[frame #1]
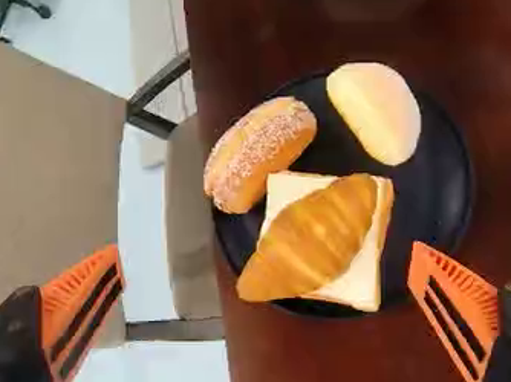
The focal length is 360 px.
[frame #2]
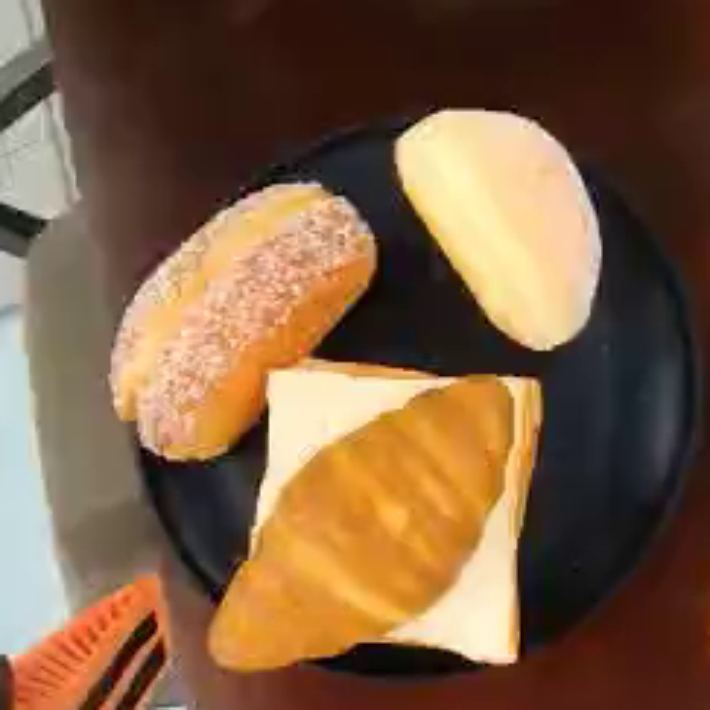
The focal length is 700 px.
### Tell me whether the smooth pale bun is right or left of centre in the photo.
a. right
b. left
a

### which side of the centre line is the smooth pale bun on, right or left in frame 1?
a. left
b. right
b

